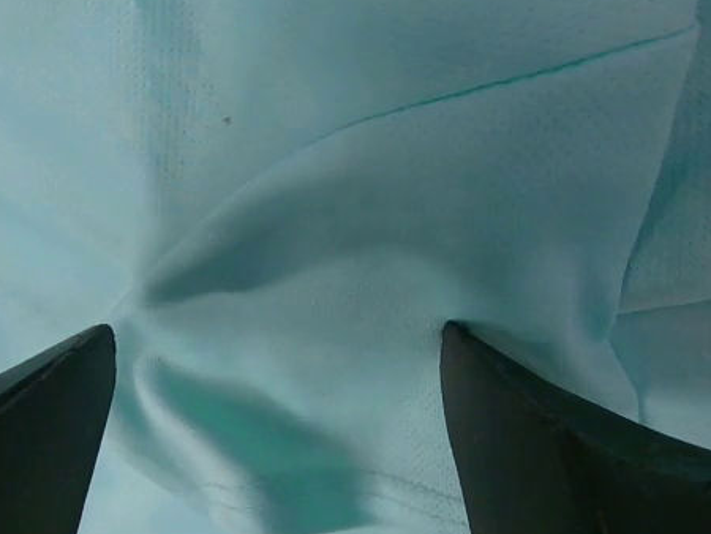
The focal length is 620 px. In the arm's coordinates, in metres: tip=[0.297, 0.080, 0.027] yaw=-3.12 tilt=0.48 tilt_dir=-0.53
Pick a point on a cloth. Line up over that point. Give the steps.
Cloth: at (282, 131)
Going straight down, the gripper lands at: (297, 308)
Error right in the image: about -0.004 m
Error up in the image: about 0.047 m
Image right, in the arm's axes = (cos(yaw), sin(yaw)) = (cos(-3.12), sin(-3.12)) = (-1.000, -0.022)
Image up, in the arm's axes = (-sin(yaw), cos(yaw)) = (0.022, -1.000)
Move = error right * image right + error up * image up = -0.004 * (-1.000, -0.022) + 0.047 * (0.022, -1.000) = (0.005, -0.047) m
Target = tip + move = (0.297, 0.080) + (0.005, -0.047) = (0.302, 0.033) m
Distance to move = sqrt(0.005^2 + (-0.047)^2) = 0.047 m
Lined up to begin with (within 0.02 m)? 0.047 >= 0.02, so no
